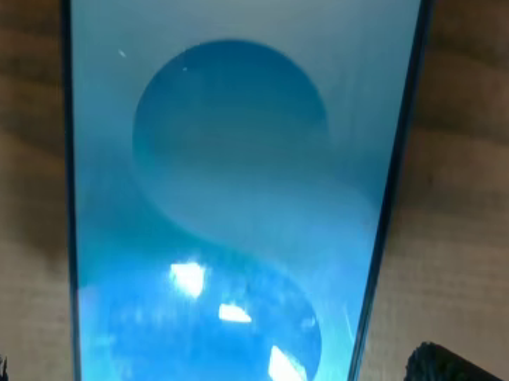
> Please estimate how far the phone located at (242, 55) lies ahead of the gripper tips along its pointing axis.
2.8cm
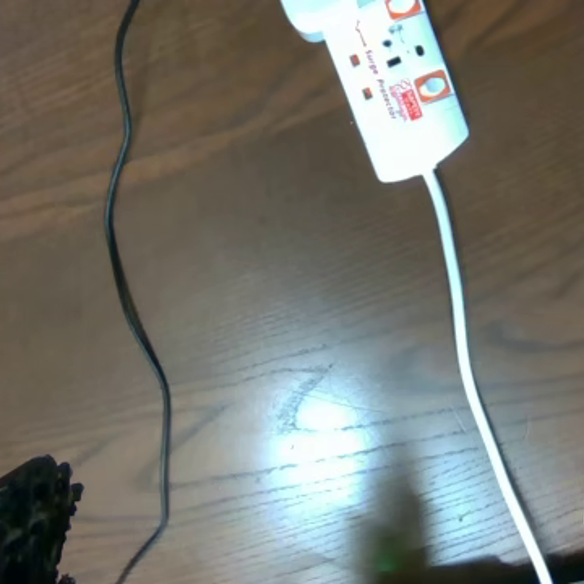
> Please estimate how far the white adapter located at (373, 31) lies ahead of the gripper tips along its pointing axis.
29.3cm
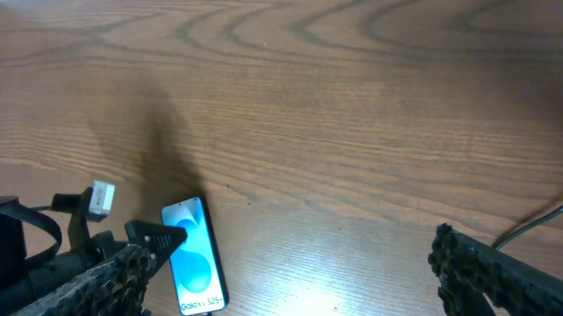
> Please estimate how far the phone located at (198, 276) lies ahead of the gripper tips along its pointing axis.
21.6cm
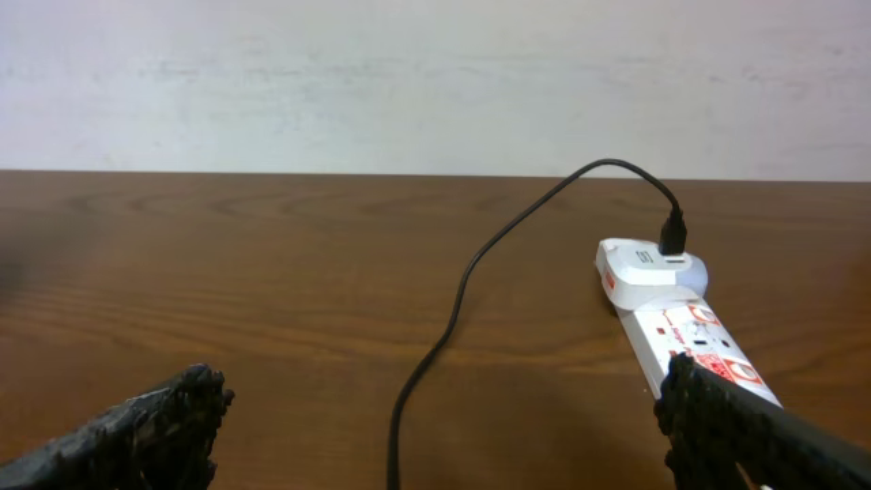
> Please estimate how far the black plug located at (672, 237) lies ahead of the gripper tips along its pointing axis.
22.8cm
